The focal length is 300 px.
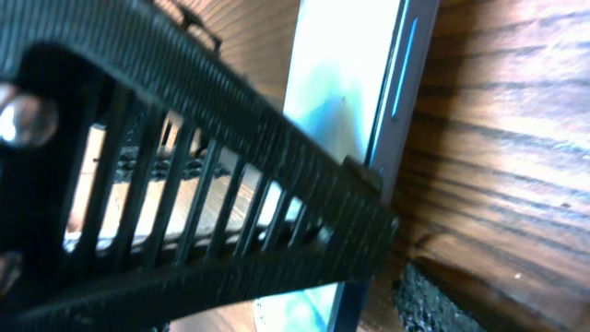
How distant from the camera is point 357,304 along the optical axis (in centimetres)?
8.7

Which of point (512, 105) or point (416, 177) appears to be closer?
point (512, 105)

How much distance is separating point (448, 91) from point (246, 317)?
18.7cm

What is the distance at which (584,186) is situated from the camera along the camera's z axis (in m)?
0.07

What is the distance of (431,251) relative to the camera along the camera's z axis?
95 mm

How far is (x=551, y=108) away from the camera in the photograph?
0.07 meters

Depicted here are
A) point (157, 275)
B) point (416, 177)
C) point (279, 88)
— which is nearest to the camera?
point (157, 275)

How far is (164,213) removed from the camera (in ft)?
0.19

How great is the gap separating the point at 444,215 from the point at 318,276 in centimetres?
5.0

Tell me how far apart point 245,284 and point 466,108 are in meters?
0.07

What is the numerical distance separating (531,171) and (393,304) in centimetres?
6.4

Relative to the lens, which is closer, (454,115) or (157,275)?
(157,275)

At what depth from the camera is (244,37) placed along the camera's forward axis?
0.18 m

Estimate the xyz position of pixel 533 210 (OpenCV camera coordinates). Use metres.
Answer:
(0.060, 0.011, 0.073)

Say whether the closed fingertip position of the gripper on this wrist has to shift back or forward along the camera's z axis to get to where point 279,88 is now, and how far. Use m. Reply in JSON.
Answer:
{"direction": "forward", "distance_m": 0.057}

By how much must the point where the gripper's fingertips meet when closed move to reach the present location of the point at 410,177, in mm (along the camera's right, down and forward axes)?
(39, -31, 4)

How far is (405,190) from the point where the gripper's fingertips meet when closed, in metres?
0.05

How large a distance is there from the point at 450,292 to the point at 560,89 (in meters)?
0.05

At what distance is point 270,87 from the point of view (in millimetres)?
159

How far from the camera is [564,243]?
0.226 feet

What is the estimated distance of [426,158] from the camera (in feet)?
0.31

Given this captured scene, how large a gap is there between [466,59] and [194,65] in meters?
0.07

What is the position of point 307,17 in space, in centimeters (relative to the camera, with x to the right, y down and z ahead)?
(0.6, -6.0, 12.2)

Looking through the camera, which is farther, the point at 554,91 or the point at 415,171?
the point at 415,171

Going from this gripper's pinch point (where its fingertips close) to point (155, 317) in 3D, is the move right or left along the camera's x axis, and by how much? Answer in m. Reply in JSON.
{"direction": "left", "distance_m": 0.025}

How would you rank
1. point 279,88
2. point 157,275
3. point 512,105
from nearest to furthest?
point 157,275 < point 512,105 < point 279,88

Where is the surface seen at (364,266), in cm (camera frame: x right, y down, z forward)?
(1.6, 2.2, 6.5)
